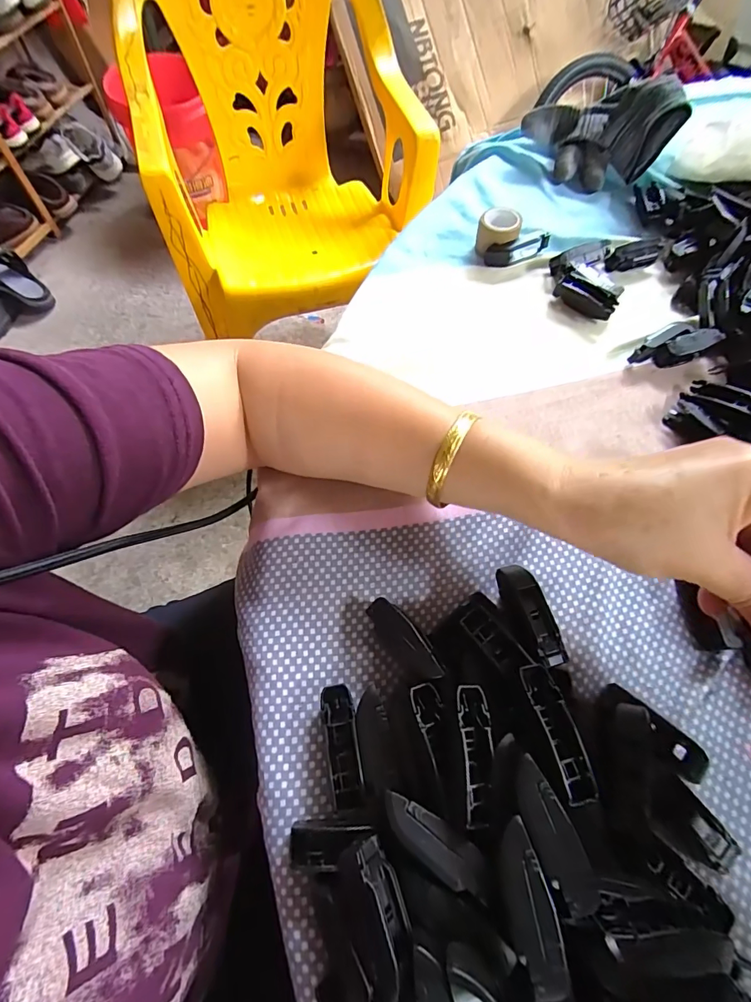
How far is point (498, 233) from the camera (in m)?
0.36
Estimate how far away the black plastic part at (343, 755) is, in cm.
22.7
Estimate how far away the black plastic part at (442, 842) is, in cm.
18.9
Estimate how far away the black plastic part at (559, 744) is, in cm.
19.9
